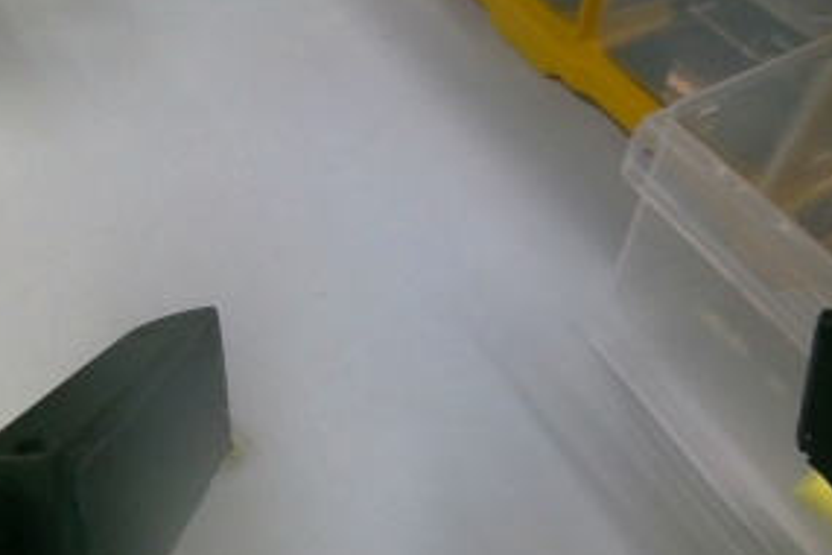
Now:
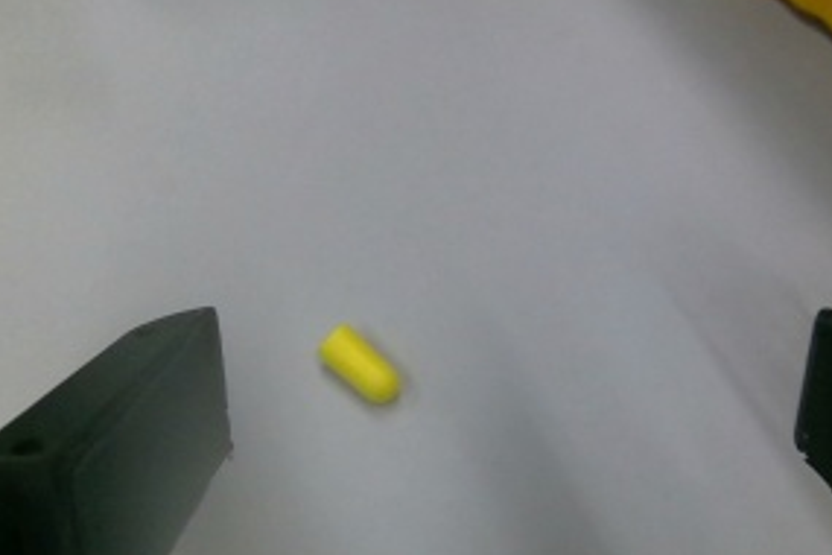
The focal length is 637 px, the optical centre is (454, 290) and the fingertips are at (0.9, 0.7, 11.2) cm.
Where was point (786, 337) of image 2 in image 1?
[574, 369]
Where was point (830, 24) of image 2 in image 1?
[599, 103]
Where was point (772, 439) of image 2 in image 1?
[569, 460]
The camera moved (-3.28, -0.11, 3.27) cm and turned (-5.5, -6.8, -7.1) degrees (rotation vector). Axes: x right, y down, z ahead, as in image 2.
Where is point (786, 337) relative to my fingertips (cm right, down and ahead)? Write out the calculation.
Same point in image 1: (574, 369)
Lens distortion: small
With the camera's turn undone = (574, 369) rotated by (5.5, 6.8, 7.1) degrees = (646, 328)
Shift in x = 646 − 786 = -140 px
Pixels from centre = 646 − 454 = 192 px
Depth = (focal length × move right − pixels from centre × move ahead) / shift = (637 × (-3.28) − 192 × 3.27) / (-140) = (-2089.36 − 627.84) / (-140) = -2717.2 / (-140) = 19.4 cm
Right of the camera = (x − centre x) × depth / focal length = (786 − 454) × 19.4 / 637 = 10.1 cm
Down from the camera = (y − centre y) × depth / focal length = (337 − 290) × 19.4 / 637 = 1.4 cm
Offset = (right, down, depth) − fingertips = (10.1, 1.4, 19.4) − (0.9, 0.7, 11.2) = (9.2, 0.7, 8.2) cm
Between the fingers? no
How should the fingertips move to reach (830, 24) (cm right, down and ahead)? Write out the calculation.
Same point in image 1: (599, 103)
Lens distortion: small
With the camera's turn undone = (599, 103) rotated by (5.5, 6.8, 7.1) degrees = (715, 52)
Shift in x = 715 − 830 = -115 px
Pixels from centre = 715 − 454 = 261 px
Depth = (focal length × move right − pixels from centre × move ahead) / shift = (637 × (-3.28) − 261 × 3.27) / (-115) = (-2089.36 − 853.47) / (-115) = -2942.83 / (-115) = 25.6 cm
Right of the camera ≈ 15.3 cm
Down from the camera ≈ -10.8 cm
Offset = (right, down, depth) − fingertips = (15.3, -10.8, 25.6) − (0.9, 0.7, 11.2) = (14.4, -11.5, 14.4) cm
Between the fingers? no
